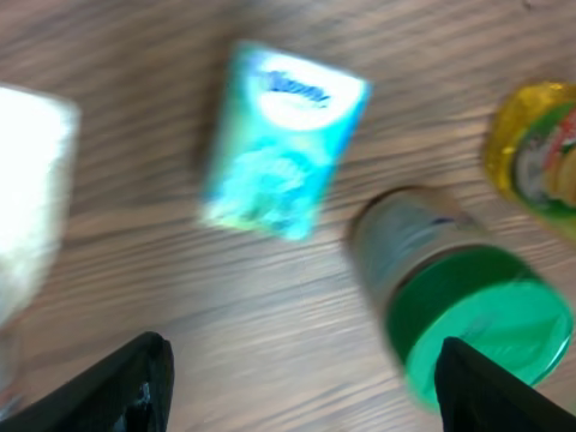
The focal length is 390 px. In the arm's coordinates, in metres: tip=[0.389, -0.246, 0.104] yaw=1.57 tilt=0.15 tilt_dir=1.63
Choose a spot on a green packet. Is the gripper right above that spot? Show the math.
Green packet: pixel (293, 103)
Where the gripper would land: (271, 217)
Offset right in the picture ~ 0.008 m
Offset up in the picture ~ 0.047 m
Picture right, in the arm's axes = (cos(yaw), sin(yaw)) = (cos(1.57), sin(1.57)) = (0.001, 1.000)
Picture up, in the arm's axes = (-sin(yaw), cos(yaw)) = (-1.000, 0.001)
Move = offset right * picture right + offset up * picture up = 0.008 * (0.001, 1.000) + 0.047 * (-1.000, 0.001) = (-0.047, 0.008) m
Target = tip + move = (0.389, -0.246) + (-0.047, 0.008) = (0.342, -0.238) m
Distance to move = sqrt((-0.047)**2 + 0.008**2) = 0.048 m
Lined up (within 0.02 m)? 0.048 >= 0.02, so no
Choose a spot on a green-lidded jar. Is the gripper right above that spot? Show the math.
Green-lidded jar: pixel (450, 287)
Where the gripper would land: (271, 217)
Offset right in the picture ~ 0.058 m
Offset up in the picture ~ -0.008 m
Picture right, in the arm's axes = (cos(yaw), sin(yaw)) = (cos(1.57), sin(1.57)) = (0.001, 1.000)
Picture up, in the arm's axes = (-sin(yaw), cos(yaw)) = (-1.000, 0.001)
Move = offset right * picture right + offset up * picture up = 0.058 * (0.001, 1.000) + (-0.008) * (-1.000, 0.001) = (0.008, 0.058) m
Target = tip + move = (0.389, -0.246) + (0.008, 0.058) = (0.397, -0.188) m
Distance to move = sqrt(0.008**2 + 0.058**2) = 0.059 m
Lined up (within 0.02 m)? 0.059 >= 0.02, so no
